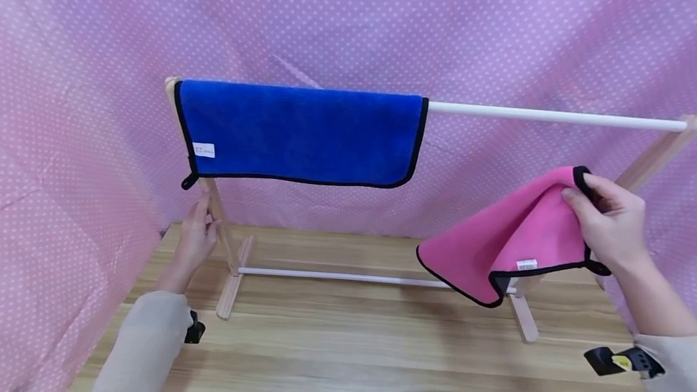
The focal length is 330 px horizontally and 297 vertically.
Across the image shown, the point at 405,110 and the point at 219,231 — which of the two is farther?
the point at 219,231

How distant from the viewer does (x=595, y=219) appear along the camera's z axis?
13.57 inches

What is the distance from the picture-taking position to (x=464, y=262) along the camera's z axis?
1.688ft

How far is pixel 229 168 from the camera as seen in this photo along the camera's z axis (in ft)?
1.476

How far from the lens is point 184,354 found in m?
0.563

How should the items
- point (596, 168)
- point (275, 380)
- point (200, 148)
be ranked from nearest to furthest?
point (200, 148)
point (275, 380)
point (596, 168)

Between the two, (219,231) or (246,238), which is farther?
(246,238)

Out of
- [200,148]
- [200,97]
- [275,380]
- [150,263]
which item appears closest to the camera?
[200,97]

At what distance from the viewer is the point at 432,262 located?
0.551 meters

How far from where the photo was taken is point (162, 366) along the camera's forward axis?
0.366 meters

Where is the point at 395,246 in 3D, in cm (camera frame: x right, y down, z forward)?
(10.8, 13.1, 77.1)

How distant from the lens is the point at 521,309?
665 mm

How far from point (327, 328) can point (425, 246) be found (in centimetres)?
25.5

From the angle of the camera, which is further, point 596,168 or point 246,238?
point 246,238

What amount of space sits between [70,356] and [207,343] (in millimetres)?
200

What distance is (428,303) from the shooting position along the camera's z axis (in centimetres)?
68.0

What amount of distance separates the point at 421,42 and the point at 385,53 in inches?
2.01

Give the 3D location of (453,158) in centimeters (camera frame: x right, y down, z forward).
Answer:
(18.5, -7.3, 59.3)

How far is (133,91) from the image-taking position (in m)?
0.539

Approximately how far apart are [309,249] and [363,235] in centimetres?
14.9

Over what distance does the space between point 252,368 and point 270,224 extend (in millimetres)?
351

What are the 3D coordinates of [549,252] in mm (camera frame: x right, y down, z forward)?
(232, 73, 387)

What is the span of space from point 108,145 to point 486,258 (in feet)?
2.246
